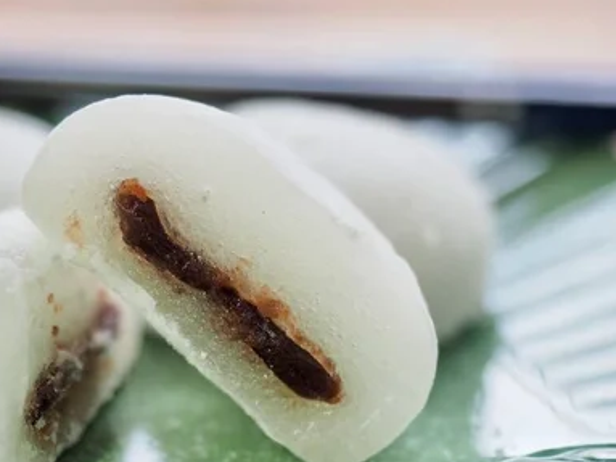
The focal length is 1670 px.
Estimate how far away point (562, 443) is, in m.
0.189
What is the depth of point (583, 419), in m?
0.194
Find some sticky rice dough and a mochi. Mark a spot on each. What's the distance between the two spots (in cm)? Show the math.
Sticky rice dough: at (243, 268), depth ≈ 17.7 cm
Mochi: at (399, 195), depth ≈ 21.6 cm
Difference in the image plane ≈ 2.3 cm
Depth difference = 21.6 − 17.7 = 3.9 cm
Straight-line distance = √(difference in the image plane² + depth difference²) = √(2.3² + 3.9²) = 4.5 cm
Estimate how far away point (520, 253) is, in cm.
24.0
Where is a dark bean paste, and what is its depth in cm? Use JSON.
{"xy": [222, 297], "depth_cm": 17.9}
